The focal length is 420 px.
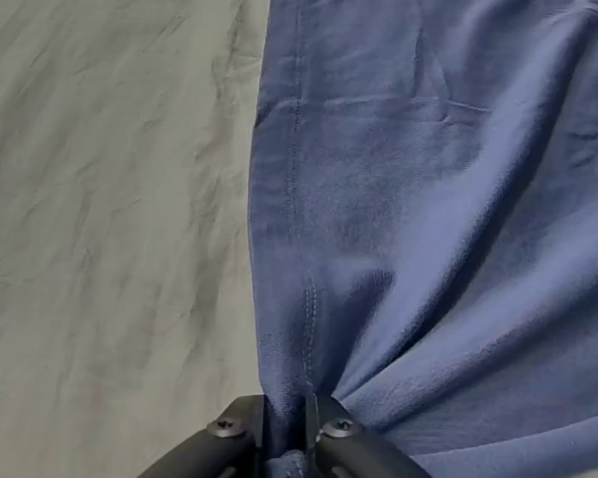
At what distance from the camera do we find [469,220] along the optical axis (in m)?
0.17

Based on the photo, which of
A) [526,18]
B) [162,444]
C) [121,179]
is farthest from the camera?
[526,18]

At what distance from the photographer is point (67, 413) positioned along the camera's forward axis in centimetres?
13.8

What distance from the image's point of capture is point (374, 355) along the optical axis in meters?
0.15

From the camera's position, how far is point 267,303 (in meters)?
0.15

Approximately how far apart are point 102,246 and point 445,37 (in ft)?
0.70

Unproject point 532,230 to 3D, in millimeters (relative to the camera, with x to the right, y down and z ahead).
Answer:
(110, -3, 181)

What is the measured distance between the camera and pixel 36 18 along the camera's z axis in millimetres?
210

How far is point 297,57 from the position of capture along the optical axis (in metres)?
0.20

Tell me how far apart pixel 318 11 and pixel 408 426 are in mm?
218

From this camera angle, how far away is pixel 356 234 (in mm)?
168

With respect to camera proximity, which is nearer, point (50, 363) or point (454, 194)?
point (50, 363)

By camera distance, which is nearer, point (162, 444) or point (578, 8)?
point (162, 444)

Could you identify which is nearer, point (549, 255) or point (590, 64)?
point (549, 255)

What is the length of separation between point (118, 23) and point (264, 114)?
4.48 inches

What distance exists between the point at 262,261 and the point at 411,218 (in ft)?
0.21

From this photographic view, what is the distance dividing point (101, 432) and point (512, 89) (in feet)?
0.86

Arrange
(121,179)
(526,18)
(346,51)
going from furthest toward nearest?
(526,18), (346,51), (121,179)

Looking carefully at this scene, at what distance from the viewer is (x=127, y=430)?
139mm

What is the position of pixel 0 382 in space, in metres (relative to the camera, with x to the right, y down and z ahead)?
(-0.119, 0.060, 0.137)

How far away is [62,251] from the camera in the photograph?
0.522 feet

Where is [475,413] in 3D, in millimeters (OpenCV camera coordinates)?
(69, 69, 149)

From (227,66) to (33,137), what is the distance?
0.343ft
